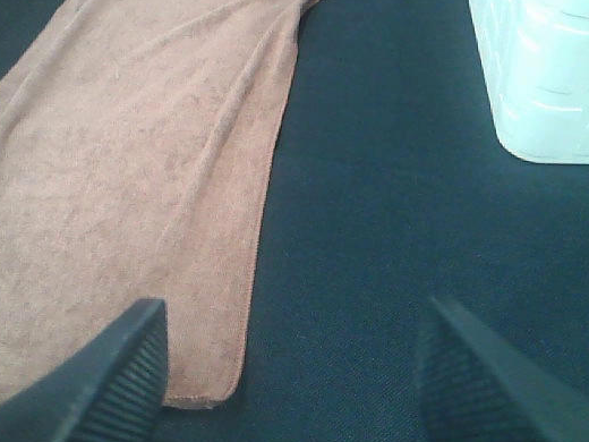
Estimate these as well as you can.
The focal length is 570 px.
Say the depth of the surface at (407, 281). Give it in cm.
40.9
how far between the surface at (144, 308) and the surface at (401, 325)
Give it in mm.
302
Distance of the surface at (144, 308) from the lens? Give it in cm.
10.9
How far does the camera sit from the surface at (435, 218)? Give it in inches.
17.4
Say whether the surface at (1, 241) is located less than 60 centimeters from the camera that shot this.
yes
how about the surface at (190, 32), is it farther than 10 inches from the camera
yes
